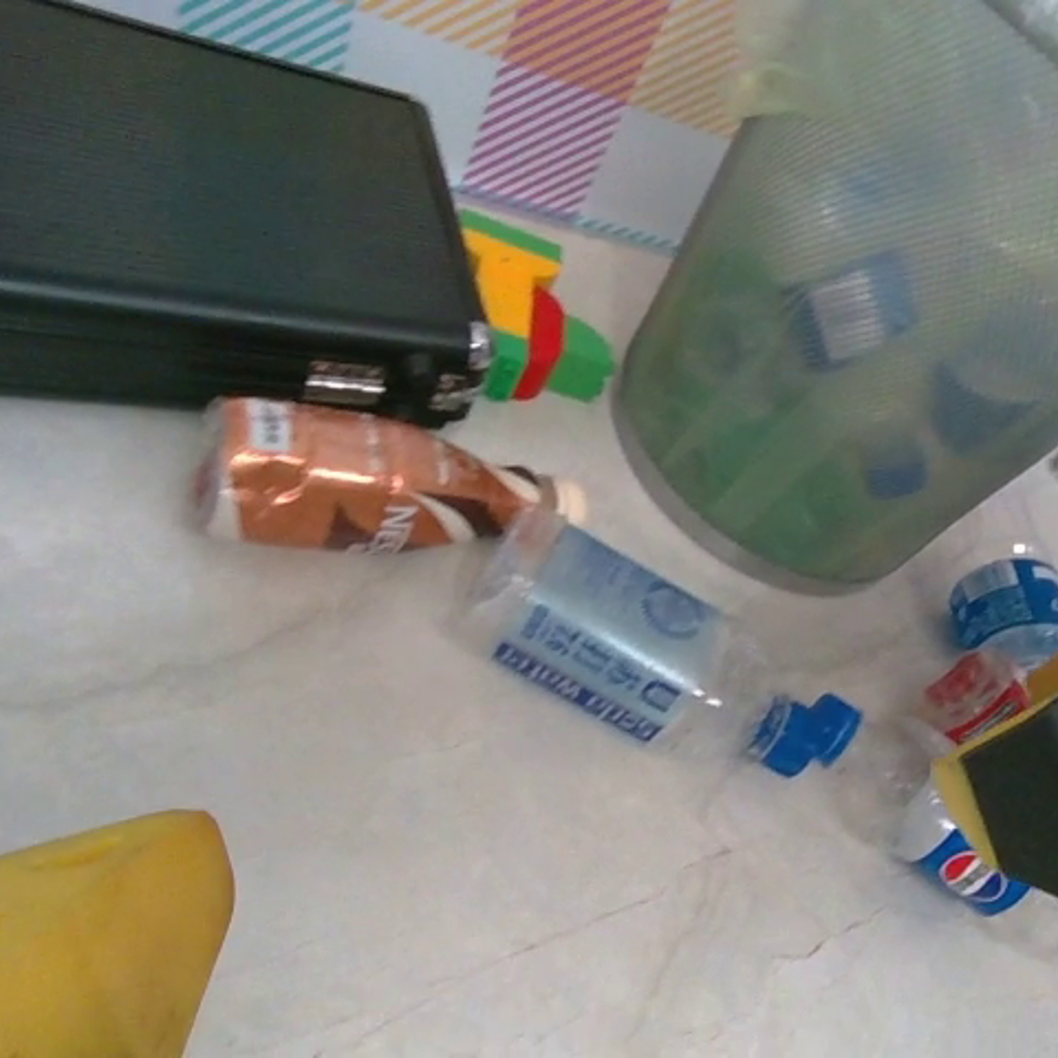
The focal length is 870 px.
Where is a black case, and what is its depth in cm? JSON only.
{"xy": [197, 221], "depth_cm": 35.3}
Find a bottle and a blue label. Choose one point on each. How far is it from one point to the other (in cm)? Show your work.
Bottle: pixel (565, 611), depth ≈ 33.5 cm
Blue label: pixel (953, 865), depth ≈ 37.4 cm
Gap in the image plane ≈ 20.0 cm
Depth gap = 37.4 - 33.5 = 3.9 cm
Total distance = √(gap in the image plane² + depth gap²) = √(20.0² + 3.9²) = 20.4 cm
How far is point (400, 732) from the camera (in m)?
0.335
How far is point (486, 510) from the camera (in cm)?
37.1
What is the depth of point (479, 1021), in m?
0.288
